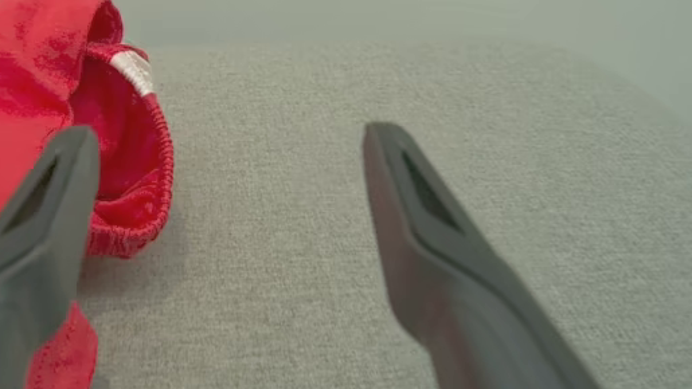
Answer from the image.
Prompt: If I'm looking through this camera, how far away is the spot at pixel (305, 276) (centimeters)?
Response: Around 28.4 centimeters

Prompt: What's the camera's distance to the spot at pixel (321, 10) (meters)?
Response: Around 0.775 meters

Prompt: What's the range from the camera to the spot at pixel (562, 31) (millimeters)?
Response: Around 864 millimeters

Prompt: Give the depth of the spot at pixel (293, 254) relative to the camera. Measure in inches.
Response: Around 11.5 inches

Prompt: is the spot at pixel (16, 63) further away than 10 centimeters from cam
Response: Yes

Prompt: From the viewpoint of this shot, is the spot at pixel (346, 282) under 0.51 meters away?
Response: Yes

